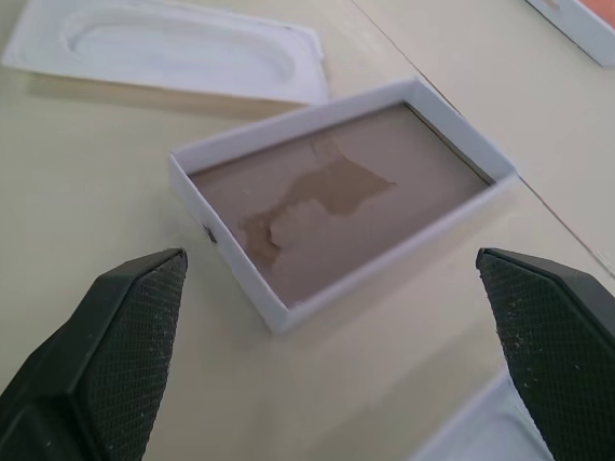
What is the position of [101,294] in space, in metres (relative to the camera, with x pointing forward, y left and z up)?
(0.070, 0.035, -0.011)

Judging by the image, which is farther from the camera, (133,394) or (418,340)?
(418,340)

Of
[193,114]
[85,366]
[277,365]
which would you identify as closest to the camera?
[85,366]

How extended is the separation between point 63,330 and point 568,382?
0.263 ft

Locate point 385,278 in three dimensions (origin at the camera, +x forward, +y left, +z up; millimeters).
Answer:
(209, -38, -23)

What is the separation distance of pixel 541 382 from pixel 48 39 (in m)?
0.270

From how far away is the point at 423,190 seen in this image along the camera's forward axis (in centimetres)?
25.5

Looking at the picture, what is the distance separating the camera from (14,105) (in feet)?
0.678

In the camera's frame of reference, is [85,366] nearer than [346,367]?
Yes

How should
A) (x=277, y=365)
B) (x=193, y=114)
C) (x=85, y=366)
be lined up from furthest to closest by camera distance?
1. (x=193, y=114)
2. (x=277, y=365)
3. (x=85, y=366)

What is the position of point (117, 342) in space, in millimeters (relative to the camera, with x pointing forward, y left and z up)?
(64, 29, -17)

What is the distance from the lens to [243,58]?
0.274 meters

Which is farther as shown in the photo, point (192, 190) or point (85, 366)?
point (192, 190)

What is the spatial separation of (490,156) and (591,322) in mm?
230

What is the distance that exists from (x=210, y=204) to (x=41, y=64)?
0.118 m

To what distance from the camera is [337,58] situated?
319 millimetres

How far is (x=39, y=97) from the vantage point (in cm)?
21.5

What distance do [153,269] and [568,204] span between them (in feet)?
1.006

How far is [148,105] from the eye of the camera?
236 millimetres

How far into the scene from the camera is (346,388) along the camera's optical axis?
0.570 feet

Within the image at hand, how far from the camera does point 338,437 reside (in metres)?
0.162

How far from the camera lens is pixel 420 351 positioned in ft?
0.640

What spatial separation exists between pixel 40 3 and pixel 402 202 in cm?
23.5
